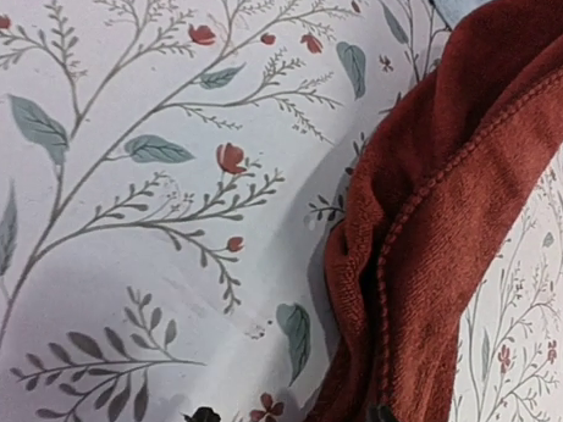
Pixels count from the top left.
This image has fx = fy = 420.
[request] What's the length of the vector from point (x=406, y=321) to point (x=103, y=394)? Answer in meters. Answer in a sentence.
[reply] A straight line from point (x=406, y=321) to point (x=103, y=394) would be 0.097 meters long.
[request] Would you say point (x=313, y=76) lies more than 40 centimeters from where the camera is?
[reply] Nope.
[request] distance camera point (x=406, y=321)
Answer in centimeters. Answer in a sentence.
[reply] The range from the camera to point (x=406, y=321) is 13.0 centimeters.
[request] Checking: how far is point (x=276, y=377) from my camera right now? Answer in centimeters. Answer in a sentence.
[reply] Point (x=276, y=377) sits 13.3 centimeters from the camera.
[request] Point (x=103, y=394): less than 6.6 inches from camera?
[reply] Yep.
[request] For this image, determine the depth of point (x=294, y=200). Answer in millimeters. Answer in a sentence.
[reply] The range from the camera to point (x=294, y=200) is 155 millimeters.
